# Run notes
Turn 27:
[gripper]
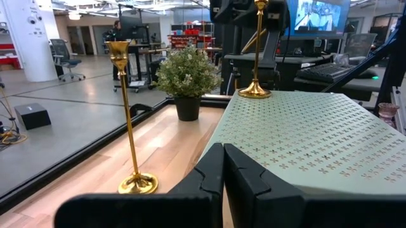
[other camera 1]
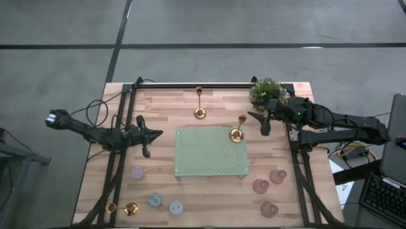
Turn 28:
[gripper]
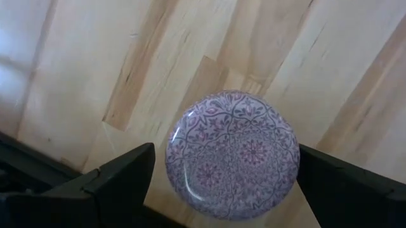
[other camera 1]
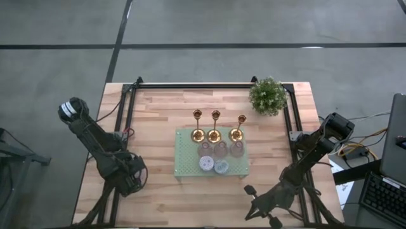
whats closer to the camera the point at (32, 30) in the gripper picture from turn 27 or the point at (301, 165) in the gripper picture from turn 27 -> point at (301, 165) in the gripper picture from turn 27
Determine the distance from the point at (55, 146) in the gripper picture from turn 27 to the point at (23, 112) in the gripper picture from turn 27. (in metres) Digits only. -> 0.83
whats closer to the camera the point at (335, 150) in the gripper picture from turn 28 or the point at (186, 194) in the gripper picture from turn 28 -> point at (186, 194) in the gripper picture from turn 28
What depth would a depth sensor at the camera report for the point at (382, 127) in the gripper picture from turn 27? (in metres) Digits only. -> 0.26
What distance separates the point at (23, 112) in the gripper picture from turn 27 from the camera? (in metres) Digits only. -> 2.41
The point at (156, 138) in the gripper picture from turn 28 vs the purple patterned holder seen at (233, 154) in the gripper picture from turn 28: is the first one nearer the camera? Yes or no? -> No
